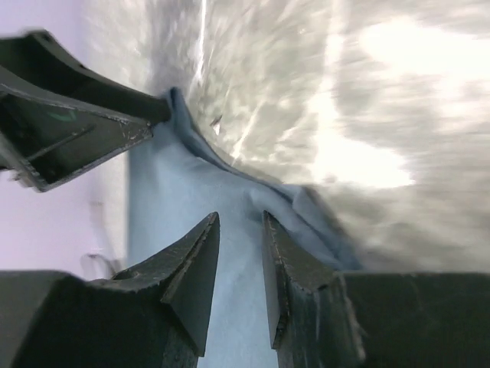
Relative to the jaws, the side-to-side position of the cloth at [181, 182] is 1.8 inches to the left.
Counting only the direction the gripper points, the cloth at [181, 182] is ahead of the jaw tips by 2.1 inches.
